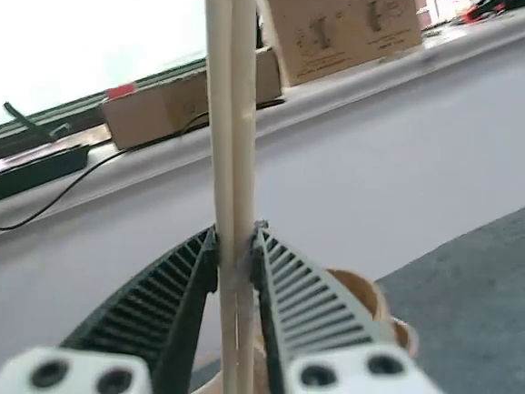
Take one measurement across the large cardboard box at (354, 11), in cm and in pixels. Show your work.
Actual span: about 18.6 cm
Edge pixels: (266, 23), (414, 3)
Span in pixels = sqrt((414 - 266)^2 + (23 - 3)^2) = 149 px
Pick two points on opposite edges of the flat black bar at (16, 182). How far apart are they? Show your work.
Actual span: about 2.3 cm
Edge pixels: (12, 168), (20, 192)
Span in pixels = sqrt((20 - 12)^2 + (192 - 168)^2) = 25 px
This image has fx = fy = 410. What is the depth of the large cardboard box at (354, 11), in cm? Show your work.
Depth = focal length * actual span / span in pixels = 410 * 18.6 / 149 = 51.2 cm
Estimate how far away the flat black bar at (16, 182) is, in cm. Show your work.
Depth = focal length * actual span / span in pixels = 410 * 2.3 / 25 = 37.7 cm
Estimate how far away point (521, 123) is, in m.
0.580
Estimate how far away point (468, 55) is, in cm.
50.4
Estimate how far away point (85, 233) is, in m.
0.428
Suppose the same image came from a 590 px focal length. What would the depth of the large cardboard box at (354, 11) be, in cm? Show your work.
Depth = focal length * actual span / span in pixels = 590 * 18.6 / 149 = 73.7 cm
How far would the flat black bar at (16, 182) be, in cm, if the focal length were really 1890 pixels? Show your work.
Depth = focal length * actual span / span in pixels = 1890 * 2.3 / 25 = 173.9 cm
